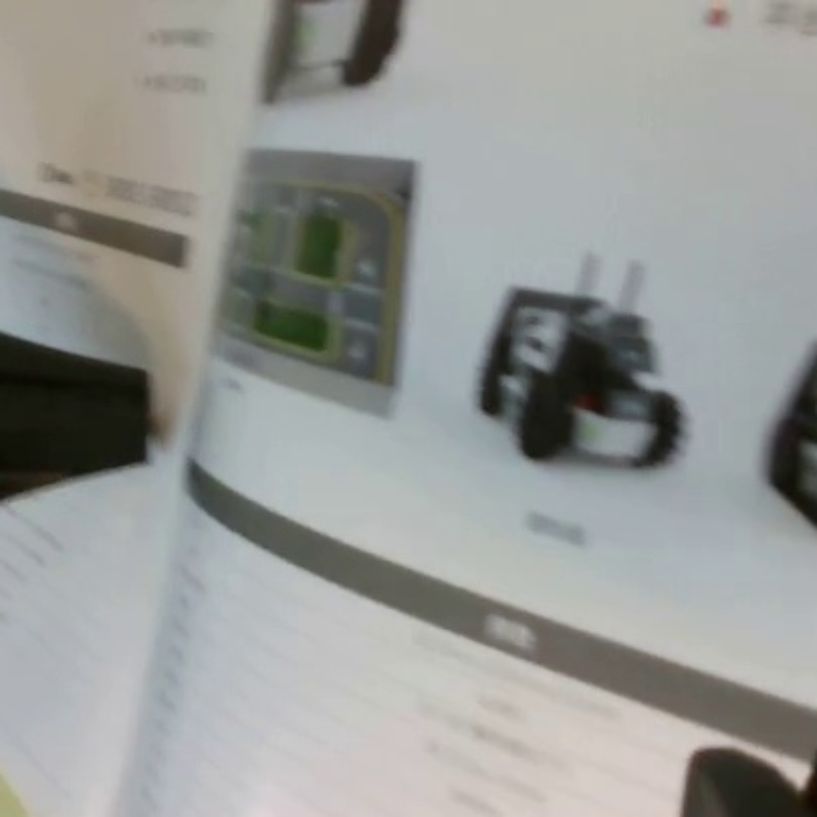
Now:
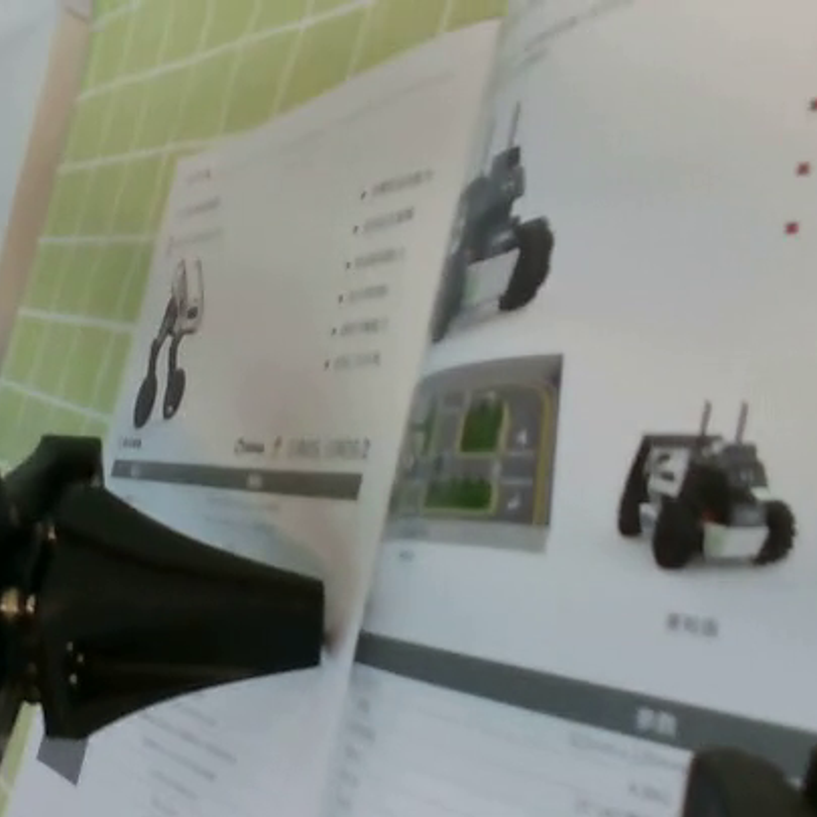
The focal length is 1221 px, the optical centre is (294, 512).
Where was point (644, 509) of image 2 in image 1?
[506, 382]
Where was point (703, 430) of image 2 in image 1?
[584, 292]
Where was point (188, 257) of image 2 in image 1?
out of view
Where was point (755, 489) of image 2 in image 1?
[638, 374]
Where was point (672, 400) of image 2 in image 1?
[547, 244]
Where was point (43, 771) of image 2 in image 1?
out of view
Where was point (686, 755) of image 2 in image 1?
[545, 673]
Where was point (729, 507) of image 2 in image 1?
[605, 393]
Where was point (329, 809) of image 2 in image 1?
[159, 650]
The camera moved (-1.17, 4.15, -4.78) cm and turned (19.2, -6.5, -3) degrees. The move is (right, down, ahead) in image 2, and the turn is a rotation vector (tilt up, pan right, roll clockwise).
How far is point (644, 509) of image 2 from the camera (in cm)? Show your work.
Match in image 1: (506, 382)
Lens distortion: small
With the camera's turn undone = (506, 382) rotated by (-19.2, 6.5, 3) degrees = (656, 815)
Parallax in y = 815 - 509 = 306 px
Pixels from centre = 815 - 512 = 303 px
Depth = (focal length · move down - pixels from centre · move ahead) / parallax = (1221 · 4.15 - 303 · (-4.78)) / 306 = (5067.15 - (-1448.34)) / 306 = 6515.49 / 306 = 21.3 cm
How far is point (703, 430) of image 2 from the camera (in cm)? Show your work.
Match in image 1: (584, 292)
Lens distortion: small
With the camera's turn undone = (584, 292) rotated by (-19.2, 6.5, 3) degrees = (736, 725)
Parallax in y = 725 - 430 = 295 px
Pixels from centre = 725 - 512 = 213 px
Depth = (focal length · move down - pixels from centre · move ahead) / parallax = (1221 · 4.15 - 213 · (-4.78)) / 295 = (5067.15 - (-1018.14)) / 295 = 6085.29 / 295 = 20.6 cm
